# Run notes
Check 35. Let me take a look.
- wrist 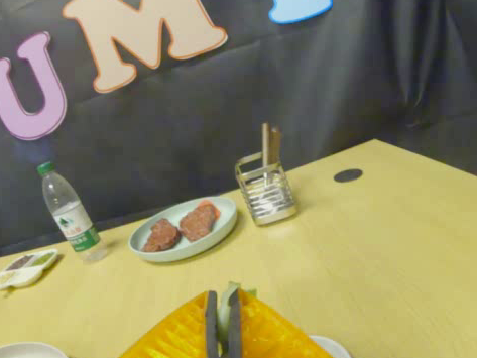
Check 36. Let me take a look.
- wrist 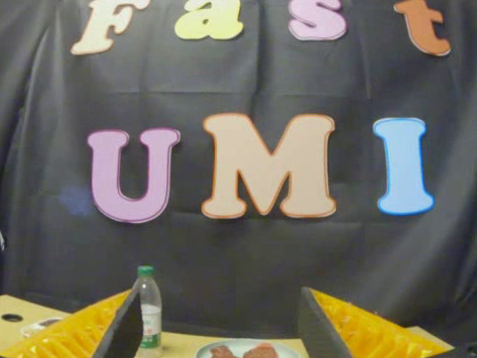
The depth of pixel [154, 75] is 103.4 cm.
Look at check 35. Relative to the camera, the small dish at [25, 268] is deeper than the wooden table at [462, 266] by 33.5 cm.
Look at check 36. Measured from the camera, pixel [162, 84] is 102.4 cm away.
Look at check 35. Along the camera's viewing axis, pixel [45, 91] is 81.9 cm out.
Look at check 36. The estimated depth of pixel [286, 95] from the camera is 97.0 cm.
